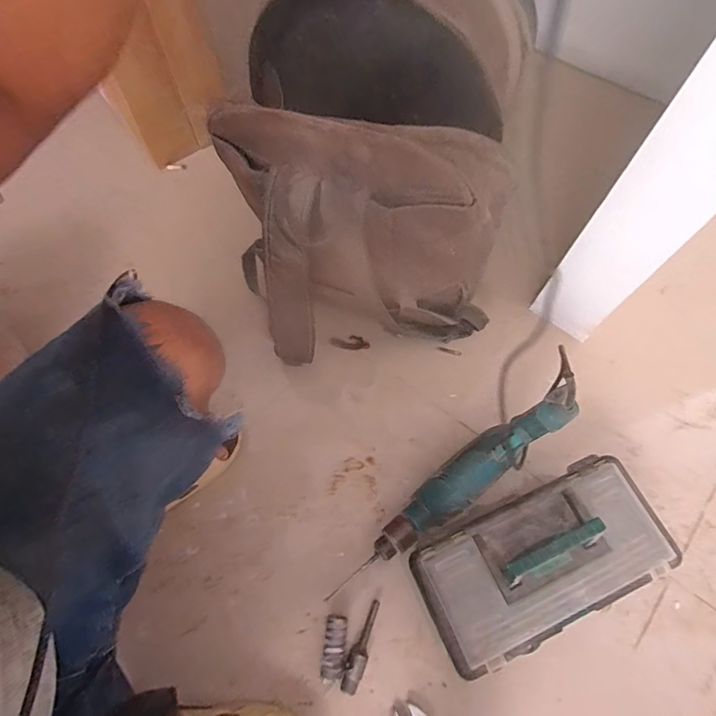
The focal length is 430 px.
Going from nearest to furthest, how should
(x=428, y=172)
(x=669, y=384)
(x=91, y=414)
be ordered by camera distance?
(x=91, y=414) → (x=428, y=172) → (x=669, y=384)

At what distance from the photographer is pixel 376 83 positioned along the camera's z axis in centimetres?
59.3

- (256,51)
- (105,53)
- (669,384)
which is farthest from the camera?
(669,384)

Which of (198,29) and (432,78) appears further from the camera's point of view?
(198,29)

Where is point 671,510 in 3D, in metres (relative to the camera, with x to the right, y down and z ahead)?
(0.439, 0.214, 0.607)

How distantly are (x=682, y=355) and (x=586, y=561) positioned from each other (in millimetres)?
416

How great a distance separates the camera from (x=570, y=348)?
0.718 m

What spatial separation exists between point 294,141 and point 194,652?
24.71 inches

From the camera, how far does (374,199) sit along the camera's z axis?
0.431 m

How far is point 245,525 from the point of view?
2.064 ft

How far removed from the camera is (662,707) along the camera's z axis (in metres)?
0.525

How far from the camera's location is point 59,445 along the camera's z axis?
30.2cm

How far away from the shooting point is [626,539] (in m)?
0.497

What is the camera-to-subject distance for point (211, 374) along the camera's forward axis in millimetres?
354

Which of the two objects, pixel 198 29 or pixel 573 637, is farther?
pixel 198 29

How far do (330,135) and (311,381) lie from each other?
40.1cm

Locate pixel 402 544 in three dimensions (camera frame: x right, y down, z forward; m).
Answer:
(0.058, 0.246, 0.571)

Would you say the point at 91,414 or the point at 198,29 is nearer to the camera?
the point at 91,414

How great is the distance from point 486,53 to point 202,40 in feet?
1.816

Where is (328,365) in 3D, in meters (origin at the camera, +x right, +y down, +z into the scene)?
(-0.049, 0.012, 0.726)

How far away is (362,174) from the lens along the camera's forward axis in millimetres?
421

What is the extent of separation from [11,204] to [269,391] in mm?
632

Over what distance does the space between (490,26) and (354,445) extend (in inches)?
21.46
